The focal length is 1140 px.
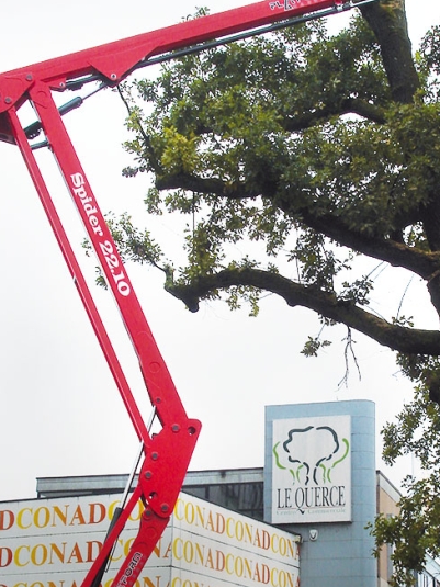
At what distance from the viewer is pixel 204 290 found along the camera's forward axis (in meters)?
16.9

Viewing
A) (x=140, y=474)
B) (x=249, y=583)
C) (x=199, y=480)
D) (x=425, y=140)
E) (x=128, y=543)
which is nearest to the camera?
(x=140, y=474)

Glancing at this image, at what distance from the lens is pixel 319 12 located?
1618 cm

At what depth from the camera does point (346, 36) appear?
1822cm

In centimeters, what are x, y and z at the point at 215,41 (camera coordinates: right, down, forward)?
(-5, -345, 1587)

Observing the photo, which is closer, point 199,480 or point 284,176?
point 284,176

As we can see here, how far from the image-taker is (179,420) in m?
13.0

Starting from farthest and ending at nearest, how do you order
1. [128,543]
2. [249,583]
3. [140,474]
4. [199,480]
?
[199,480] > [249,583] > [128,543] > [140,474]

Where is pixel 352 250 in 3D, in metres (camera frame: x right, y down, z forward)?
(1.90, -0.61, 16.24)

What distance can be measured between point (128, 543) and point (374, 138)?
36.2ft

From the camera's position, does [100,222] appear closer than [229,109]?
Yes

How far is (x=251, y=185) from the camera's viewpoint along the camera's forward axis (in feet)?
52.5

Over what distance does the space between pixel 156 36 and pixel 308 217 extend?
10.4ft

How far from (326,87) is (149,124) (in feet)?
9.81

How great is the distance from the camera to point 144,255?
18.1 m

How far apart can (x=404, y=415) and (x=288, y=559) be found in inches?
473

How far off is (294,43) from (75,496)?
1128cm

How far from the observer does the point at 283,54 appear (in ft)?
61.4

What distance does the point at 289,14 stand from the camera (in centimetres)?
1611

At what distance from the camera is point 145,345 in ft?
44.2

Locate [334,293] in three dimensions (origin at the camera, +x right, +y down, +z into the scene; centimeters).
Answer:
(166, 0, 1653)

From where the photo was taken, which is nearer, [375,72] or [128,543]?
[375,72]

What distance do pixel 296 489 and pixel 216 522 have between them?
5866 millimetres
